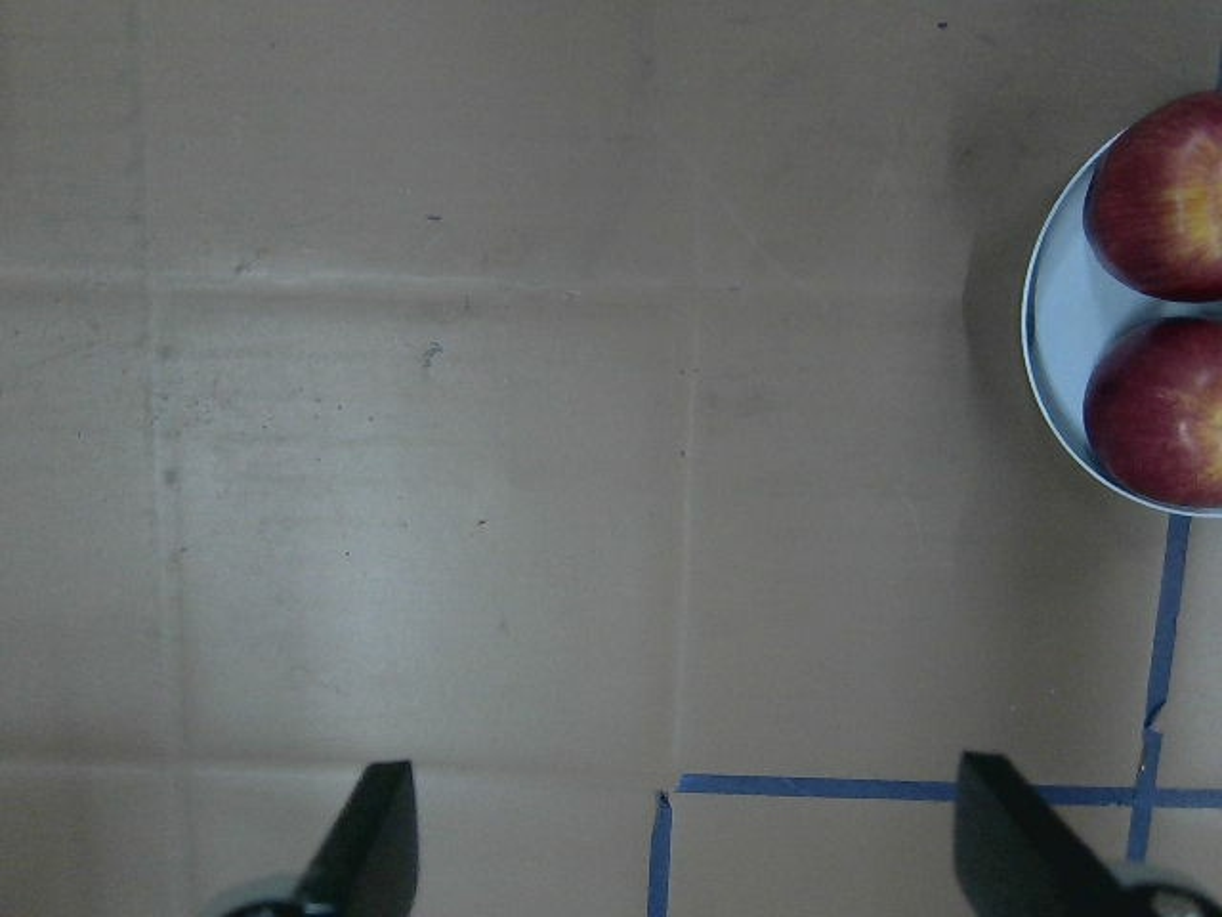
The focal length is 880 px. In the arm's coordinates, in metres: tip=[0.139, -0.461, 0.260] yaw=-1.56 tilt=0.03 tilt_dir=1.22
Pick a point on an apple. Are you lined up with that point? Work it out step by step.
Apple: pixel (1152, 214)
Spot straight below the gripper: (659, 537)
Offset right in the image ≈ 0.186 m
Offset up in the image ≈ 0.132 m
Image right, in the arm's axes = (cos(yaw), sin(yaw)) = (cos(-1.56), sin(-1.56)) = (0.011, -1.000)
Image up, in the arm's axes = (-sin(yaw), cos(yaw)) = (1.000, 0.011)
Move = offset right * image right + offset up * image up = 0.186 * (0.011, -1.000) + 0.132 * (1.000, 0.011) = (0.134, -0.185) m
Target = tip + move = (0.139, -0.461) + (0.134, -0.185) = (0.273, -0.646) m
Length of the move = sqrt(0.134^2 + (-0.185)^2) = 0.228 m
Lined up (within 0.02 m)? 0.228 >= 0.02, so no
